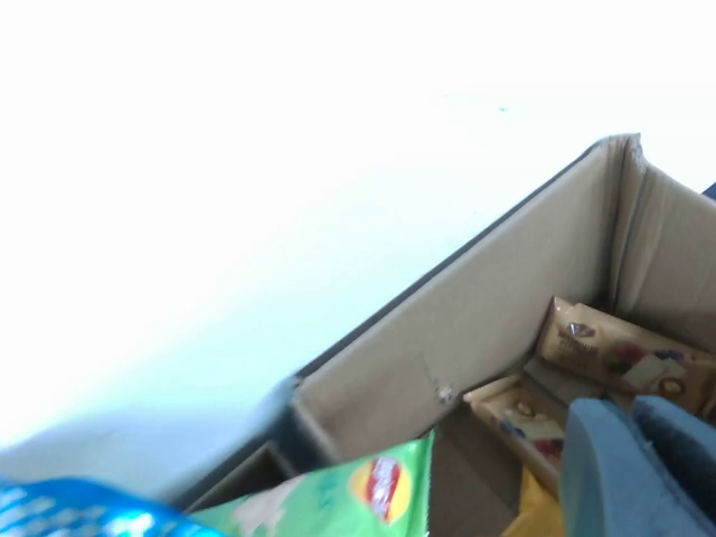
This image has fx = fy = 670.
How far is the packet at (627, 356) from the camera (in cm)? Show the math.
Actual size ≈ 5.7 cm
Endpoints: (615, 389), (639, 327)
Apparent size = √((639 - 615)² + (389 - 327)²) = 66 px
Depth = focal length · actual size / apparent size = 670 · 5.7 / 66 = 57.9 cm
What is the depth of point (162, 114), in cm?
25.2
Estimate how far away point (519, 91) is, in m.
0.372
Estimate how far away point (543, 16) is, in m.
0.344
